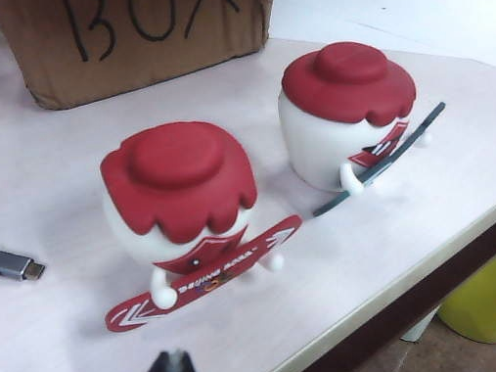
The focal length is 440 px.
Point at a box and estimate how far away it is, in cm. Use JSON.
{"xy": [99, 25], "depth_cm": 29.0}
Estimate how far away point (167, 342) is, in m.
0.196
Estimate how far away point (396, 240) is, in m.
0.231
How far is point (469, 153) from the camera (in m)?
0.275
